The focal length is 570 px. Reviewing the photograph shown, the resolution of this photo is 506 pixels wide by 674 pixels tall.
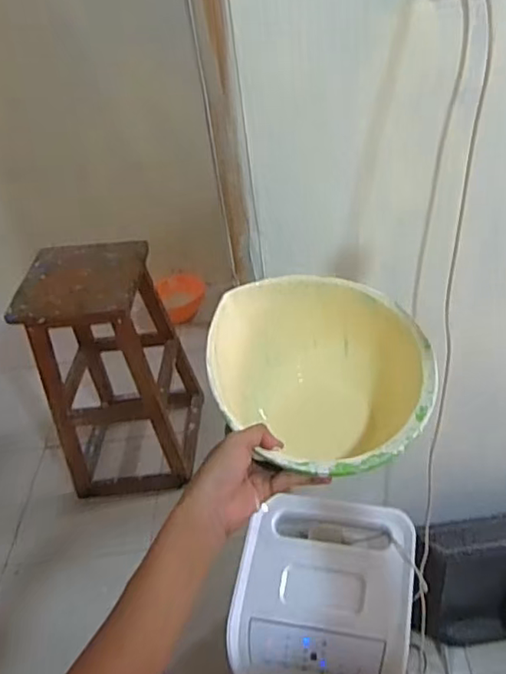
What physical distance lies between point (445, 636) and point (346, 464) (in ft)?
3.486

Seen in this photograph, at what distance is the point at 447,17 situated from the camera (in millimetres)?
608

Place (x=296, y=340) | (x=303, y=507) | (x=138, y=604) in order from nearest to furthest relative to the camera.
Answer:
1. (x=138, y=604)
2. (x=296, y=340)
3. (x=303, y=507)

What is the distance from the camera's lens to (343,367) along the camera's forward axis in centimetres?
71.6

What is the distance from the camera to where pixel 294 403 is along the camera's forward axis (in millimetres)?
717

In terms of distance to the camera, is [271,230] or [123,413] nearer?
[271,230]

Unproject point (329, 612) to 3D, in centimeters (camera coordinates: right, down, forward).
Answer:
(11.7, 40.0, 88.1)

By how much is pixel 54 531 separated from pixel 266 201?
1.452 m

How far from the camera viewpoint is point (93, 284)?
62.82 inches

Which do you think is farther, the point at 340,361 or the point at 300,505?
the point at 300,505

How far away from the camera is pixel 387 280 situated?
0.859 metres

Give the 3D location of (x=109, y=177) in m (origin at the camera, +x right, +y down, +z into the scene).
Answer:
(-0.605, -0.695, 2.488)

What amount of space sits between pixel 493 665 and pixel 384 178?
1.235 metres

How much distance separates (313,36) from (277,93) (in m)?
0.078

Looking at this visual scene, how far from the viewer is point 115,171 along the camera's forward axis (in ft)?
8.152

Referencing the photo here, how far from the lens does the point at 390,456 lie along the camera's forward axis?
0.531 m

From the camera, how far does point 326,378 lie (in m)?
0.717

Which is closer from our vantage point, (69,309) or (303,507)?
(303,507)

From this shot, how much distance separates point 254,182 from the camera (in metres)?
0.745

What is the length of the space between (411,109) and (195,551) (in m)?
0.558

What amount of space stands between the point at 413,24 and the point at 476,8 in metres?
0.074

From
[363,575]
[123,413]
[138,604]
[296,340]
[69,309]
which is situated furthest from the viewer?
[123,413]

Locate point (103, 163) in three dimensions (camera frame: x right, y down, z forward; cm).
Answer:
(-62.6, -74.7, 246.3)
